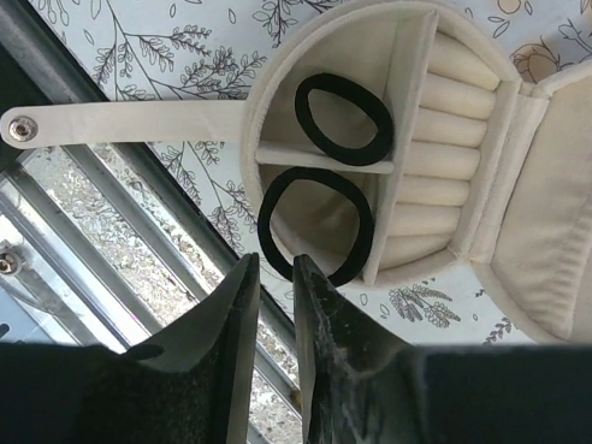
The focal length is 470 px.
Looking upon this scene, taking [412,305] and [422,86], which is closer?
[422,86]

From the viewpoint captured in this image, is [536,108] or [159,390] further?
[536,108]

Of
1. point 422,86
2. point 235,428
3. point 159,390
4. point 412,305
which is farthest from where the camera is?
point 412,305

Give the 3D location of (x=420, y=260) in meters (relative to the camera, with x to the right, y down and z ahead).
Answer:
(0.045, 0.014, 0.175)

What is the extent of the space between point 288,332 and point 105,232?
3.71 inches

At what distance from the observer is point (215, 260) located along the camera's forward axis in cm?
21.0

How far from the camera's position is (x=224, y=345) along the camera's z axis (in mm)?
77

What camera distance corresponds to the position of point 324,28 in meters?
0.14

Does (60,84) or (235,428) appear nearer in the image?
(235,428)

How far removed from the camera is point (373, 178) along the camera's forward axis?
16.3 cm

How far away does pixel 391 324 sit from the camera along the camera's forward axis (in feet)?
0.70

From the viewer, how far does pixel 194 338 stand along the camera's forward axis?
0.08 m

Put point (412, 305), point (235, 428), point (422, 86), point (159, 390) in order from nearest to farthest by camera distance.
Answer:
point (159, 390) → point (235, 428) → point (422, 86) → point (412, 305)

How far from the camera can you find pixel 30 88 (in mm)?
187

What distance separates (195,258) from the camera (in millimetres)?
209

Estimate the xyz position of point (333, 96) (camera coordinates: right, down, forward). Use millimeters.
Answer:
(13, -44, 166)

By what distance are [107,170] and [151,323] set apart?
0.240 ft

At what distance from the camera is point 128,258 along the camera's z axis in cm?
21.1

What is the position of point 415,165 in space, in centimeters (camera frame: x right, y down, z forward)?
(4.1, -1.9, 16.2)

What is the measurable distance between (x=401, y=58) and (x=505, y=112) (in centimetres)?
4.0

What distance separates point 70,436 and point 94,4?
0.20 m

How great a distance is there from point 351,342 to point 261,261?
0.13m

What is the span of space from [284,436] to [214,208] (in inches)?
4.60
